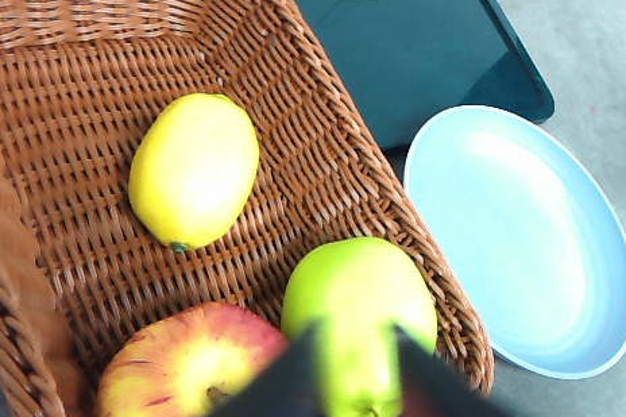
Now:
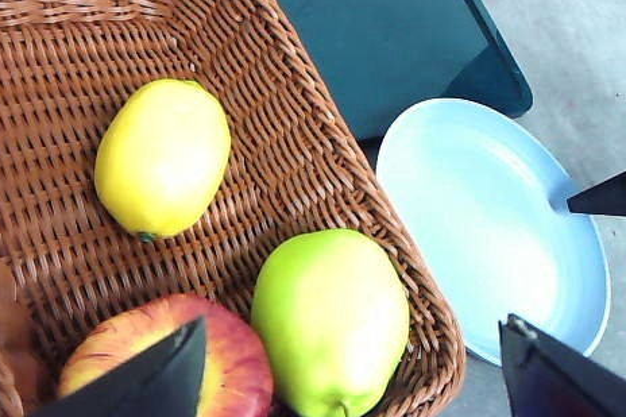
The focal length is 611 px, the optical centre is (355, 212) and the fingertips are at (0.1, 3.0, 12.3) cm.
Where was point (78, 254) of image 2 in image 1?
[114, 264]
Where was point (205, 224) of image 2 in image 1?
[235, 234]
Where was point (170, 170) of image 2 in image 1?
[201, 181]
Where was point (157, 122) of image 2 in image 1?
[188, 135]
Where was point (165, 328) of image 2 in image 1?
[201, 336]
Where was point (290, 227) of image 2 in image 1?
[317, 236]
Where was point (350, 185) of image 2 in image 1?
[375, 194]
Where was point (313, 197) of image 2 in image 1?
[339, 206]
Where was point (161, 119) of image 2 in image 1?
[192, 132]
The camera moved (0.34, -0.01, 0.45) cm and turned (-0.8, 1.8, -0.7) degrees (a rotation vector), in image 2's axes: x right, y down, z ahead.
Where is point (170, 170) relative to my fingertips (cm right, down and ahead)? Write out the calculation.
Match in image 1: (201, 181)
Lens distortion: small
With the camera's turn undone = (201, 181) rotated by (0.8, -1.8, 0.7) degrees = (181, 170)
Parallax in x = 181 - 170 = 11 px
Pixels from centre = 181 - 355 = -174 px
Depth = (focal length * move right - pixels from centre * move ahead) / parallax = (611 * 0.34 - (-174) * 0.45) / 11 = (207.74 - (-78.3)) / 11 = 286.04 / 11 = 26.0 cm
Right of the camera = (x - centre x) * depth / focal length = (170 - 355) * 26.0 / 611 = -7.9 cm
Down from the camera = (y - centre y) * depth / focal length = (170 - 212) * 26.0 / 611 = -1.8 cm
From the fingertips = (right, down, depth) - fingertips = (-7.9, -1.8, 26.0) - (0.1, 3.0, 12.3) = (-8.0, -4.8, 13.7) cm
Would closing now pinch that exact spot? no
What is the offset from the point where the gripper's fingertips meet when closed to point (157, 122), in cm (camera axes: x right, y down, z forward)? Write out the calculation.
Match in image 1: (188, 135)
Lens distortion: small
With the camera's turn undone = (188, 135) rotated by (0.8, -1.8, 0.7) degrees = (168, 123)
Parallax in x = 168 - 157 = 11 px
Pixels from centre = 168 - 355 = -187 px
Depth = (focal length * move right - pixels from centre * move ahead) / parallax = (611 * 0.34 - (-187) * 0.45) / 11 = (207.74 - (-84.15)) / 11 = 291.89 / 11 = 26.5 cm
Right of the camera = (x - centre x) * depth / focal length = (157 - 355) * 26.5 / 611 = -8.6 cm
Down from the camera = (y - centre y) * depth / focal length = (122 - 212) * 26.5 / 611 = -3.9 cm
From the fingertips = (right, down, depth) - fingertips = (-8.6, -3.9, 26.5) - (0.1, 3.0, 12.3) = (-8.7, -6.9, 14.2) cm
Would closing now pinch that exact spot? no
